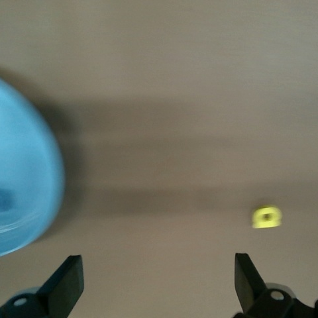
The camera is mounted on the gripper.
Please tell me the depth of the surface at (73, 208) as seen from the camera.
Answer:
28.7 cm
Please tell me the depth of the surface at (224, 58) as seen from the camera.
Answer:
23.2 cm
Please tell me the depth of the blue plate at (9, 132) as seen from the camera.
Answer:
25.9 cm
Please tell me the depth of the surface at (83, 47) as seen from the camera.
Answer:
23.7 cm
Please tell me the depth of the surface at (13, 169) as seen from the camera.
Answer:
27.2 cm
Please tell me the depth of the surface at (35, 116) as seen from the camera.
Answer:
25.3 cm
